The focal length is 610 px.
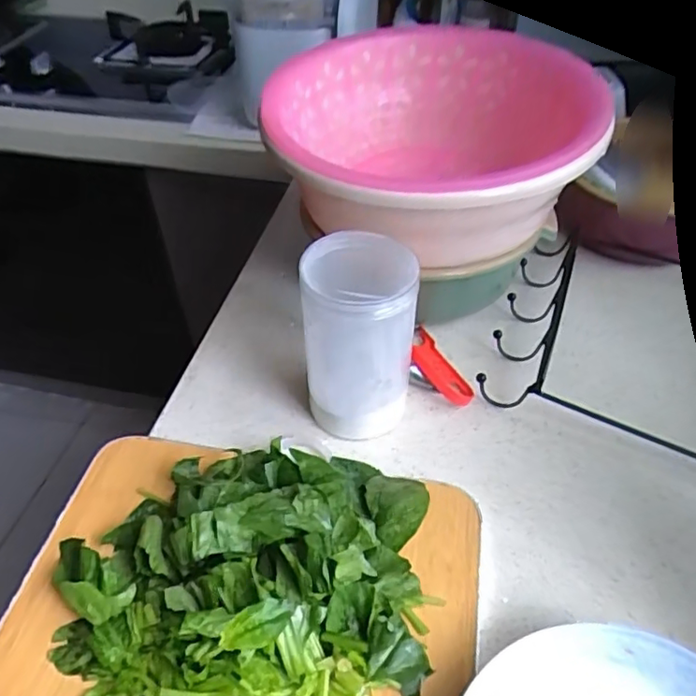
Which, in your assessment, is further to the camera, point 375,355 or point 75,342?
point 75,342

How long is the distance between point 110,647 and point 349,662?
0.460 ft

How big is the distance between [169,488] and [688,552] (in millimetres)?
379

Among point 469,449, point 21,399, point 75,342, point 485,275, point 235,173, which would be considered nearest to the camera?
point 469,449

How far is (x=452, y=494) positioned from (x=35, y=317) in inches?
47.63

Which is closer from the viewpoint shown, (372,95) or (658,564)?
(658,564)

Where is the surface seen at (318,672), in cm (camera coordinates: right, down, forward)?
(-1.7, 18.8, 35.1)

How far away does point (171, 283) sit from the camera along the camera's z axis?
1.170 meters

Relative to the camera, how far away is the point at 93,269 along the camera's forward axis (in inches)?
47.11

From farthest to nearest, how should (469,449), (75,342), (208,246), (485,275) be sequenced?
(75,342)
(208,246)
(485,275)
(469,449)

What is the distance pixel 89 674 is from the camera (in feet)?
1.185

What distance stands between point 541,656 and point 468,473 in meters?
0.158

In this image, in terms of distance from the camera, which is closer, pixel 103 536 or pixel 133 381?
pixel 103 536

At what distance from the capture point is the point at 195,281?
3.744ft

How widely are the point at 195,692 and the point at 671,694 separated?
0.888ft

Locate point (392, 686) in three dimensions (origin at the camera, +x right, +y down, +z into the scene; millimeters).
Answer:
(26, 197, 353)

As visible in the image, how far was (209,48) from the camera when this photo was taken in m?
1.215

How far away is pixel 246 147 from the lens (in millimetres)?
881

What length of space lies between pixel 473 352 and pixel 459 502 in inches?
6.82

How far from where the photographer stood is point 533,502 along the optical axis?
463mm

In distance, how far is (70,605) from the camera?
1.248 ft

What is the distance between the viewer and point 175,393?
0.536 m

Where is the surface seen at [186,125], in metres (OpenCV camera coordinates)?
(-0.257, -0.354, 0.966)
